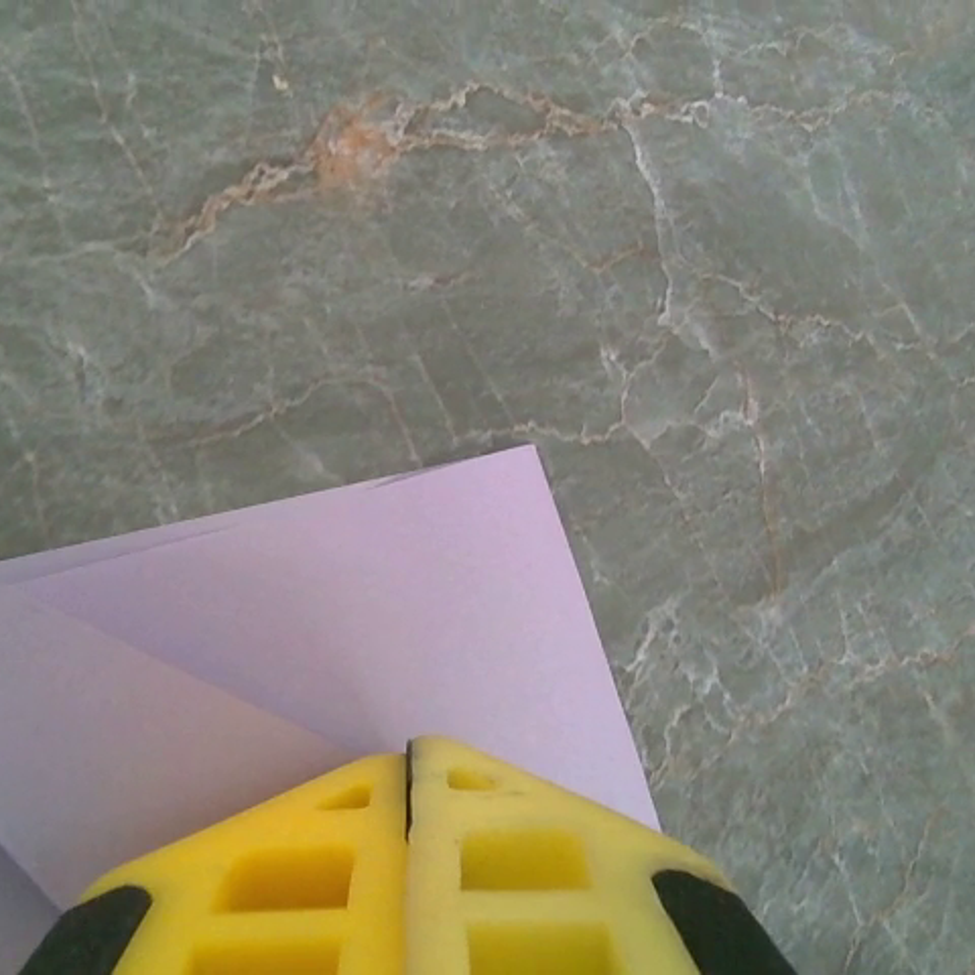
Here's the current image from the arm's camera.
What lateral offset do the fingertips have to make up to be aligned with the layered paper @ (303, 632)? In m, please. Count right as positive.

-0.014

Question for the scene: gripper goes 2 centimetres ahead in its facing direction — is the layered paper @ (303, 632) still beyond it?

no

